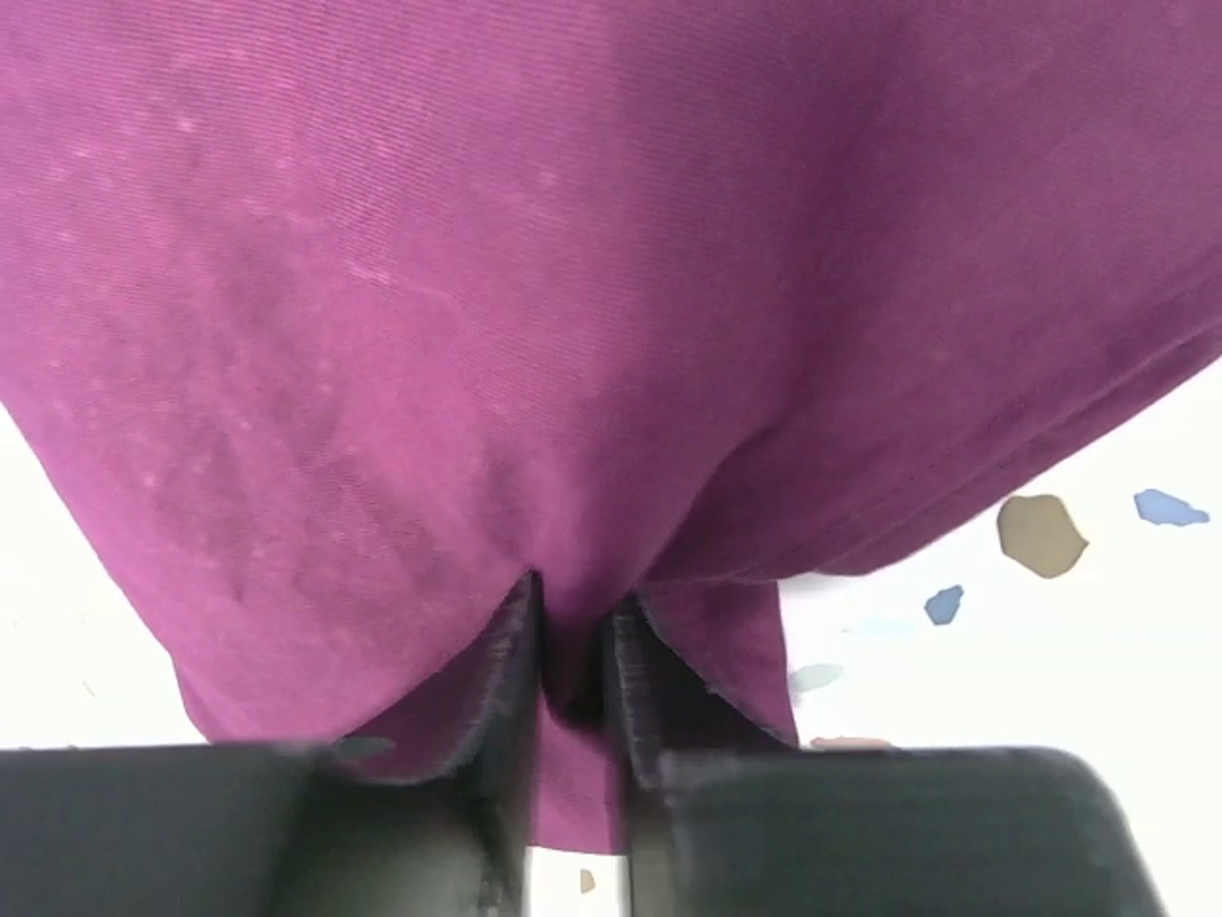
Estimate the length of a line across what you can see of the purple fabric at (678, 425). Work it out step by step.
True span ≈ 22.0 cm
Edge pixels: (20, 425), (1114, 425)
Apparent span = 1114 − 20 = 1094 px
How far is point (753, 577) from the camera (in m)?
0.15
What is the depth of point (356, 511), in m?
0.16
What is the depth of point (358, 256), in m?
0.12
